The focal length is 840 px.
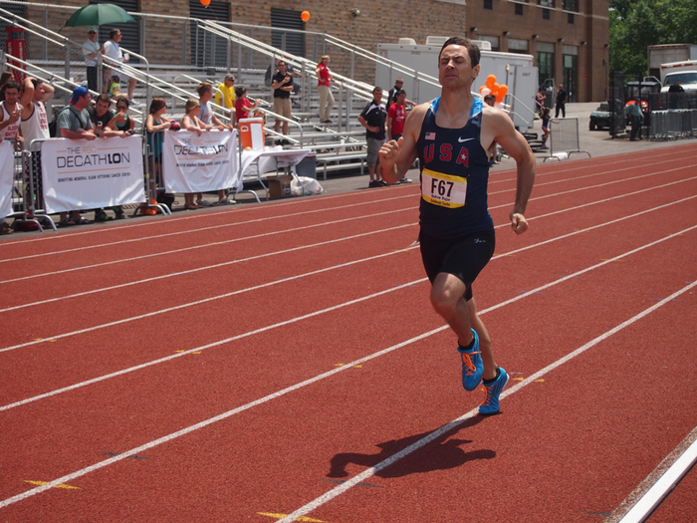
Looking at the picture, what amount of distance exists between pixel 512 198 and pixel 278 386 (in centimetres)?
1089

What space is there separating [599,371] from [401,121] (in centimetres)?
1326

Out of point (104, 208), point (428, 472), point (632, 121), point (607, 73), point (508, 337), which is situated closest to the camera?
point (428, 472)

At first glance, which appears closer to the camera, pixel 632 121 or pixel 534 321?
pixel 534 321

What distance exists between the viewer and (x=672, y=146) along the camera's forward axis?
1184 inches

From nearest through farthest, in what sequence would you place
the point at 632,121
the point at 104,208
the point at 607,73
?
1. the point at 104,208
2. the point at 632,121
3. the point at 607,73

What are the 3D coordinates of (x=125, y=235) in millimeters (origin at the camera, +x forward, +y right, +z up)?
(11812, -3138, 365)

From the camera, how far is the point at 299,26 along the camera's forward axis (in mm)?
31188

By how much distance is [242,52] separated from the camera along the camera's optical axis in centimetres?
2505

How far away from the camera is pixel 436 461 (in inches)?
165

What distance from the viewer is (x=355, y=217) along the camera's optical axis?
13422 millimetres

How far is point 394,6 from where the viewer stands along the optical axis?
34.9 meters

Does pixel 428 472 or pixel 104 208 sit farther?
pixel 104 208

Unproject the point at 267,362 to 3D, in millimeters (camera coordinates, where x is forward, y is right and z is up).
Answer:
(5902, -572, -709)

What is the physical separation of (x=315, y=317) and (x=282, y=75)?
14.1 meters

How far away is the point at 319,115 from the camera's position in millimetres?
23703

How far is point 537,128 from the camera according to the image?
39438 mm

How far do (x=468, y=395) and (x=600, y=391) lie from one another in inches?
32.2

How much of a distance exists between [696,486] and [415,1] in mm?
34373

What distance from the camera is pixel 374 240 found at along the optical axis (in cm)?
1113

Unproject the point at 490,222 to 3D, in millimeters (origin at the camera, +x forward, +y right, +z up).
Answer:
(4660, 789, 216)

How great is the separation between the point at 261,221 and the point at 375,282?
4.94 m

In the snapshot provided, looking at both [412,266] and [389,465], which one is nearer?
[389,465]
